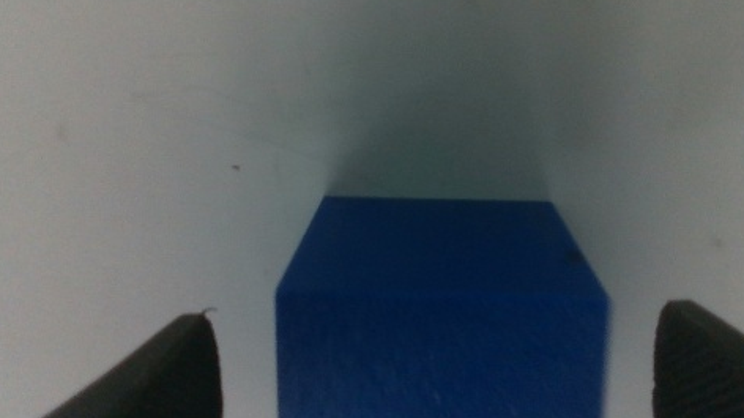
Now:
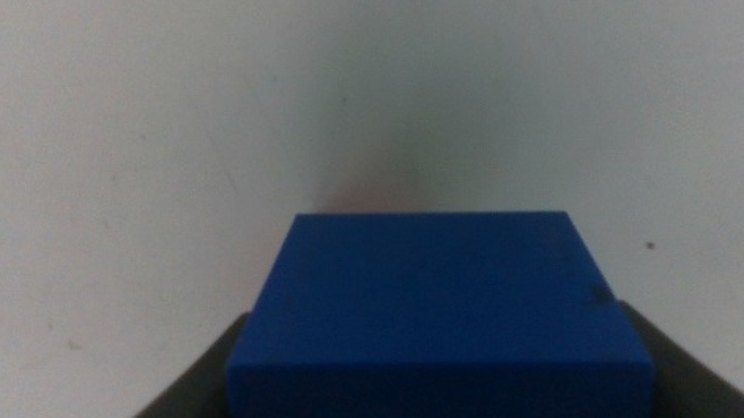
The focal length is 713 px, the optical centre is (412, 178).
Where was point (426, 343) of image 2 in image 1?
moved
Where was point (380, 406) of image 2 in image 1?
moved
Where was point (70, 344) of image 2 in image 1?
out of view
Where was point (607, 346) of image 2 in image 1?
on the gripper
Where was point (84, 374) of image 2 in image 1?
out of view
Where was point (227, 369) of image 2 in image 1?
on the gripper
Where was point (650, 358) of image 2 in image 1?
on the gripper
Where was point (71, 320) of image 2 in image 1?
out of view
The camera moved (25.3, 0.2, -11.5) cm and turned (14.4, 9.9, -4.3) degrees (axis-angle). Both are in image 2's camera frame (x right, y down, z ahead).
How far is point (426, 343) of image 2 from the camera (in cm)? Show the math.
In image 1: it moved, so can't triangulate
Estimated depth ≈ 14.2 cm
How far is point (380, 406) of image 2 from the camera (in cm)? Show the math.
In image 1: it moved, so can't triangulate
Estimated depth ≈ 12.9 cm
